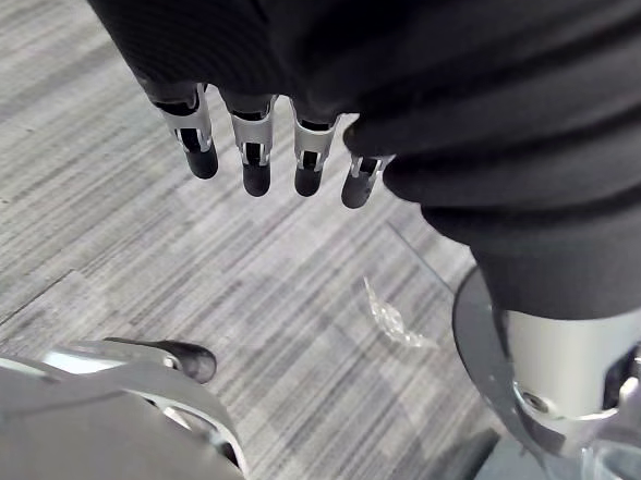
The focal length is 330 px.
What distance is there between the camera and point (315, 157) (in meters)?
0.170

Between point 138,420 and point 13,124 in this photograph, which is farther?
point 13,124

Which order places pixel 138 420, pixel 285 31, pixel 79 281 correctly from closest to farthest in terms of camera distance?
pixel 285 31 → pixel 138 420 → pixel 79 281

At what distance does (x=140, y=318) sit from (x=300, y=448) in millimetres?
344

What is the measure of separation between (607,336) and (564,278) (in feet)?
0.116

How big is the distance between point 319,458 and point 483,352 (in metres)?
0.434

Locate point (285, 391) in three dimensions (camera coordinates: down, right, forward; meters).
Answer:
(0.262, -0.061, 0.561)

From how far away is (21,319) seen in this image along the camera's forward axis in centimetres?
50.7

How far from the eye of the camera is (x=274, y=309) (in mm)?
591

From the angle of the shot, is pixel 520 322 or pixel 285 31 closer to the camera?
pixel 285 31

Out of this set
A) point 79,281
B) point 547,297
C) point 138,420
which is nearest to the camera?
point 547,297

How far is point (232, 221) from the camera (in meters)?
0.615

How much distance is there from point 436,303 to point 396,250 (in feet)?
0.433

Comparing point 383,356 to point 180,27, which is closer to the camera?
point 180,27

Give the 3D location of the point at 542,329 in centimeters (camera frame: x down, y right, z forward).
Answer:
(2.9, 7.3, 10.7)

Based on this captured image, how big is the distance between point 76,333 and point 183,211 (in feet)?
0.832

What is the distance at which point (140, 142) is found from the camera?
616 mm

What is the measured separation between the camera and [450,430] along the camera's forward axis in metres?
0.600

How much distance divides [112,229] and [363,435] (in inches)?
22.16

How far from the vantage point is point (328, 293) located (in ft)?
2.033

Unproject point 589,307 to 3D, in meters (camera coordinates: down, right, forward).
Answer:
(0.019, 0.076, 0.092)

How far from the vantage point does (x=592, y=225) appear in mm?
71

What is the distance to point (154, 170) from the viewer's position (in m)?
0.608
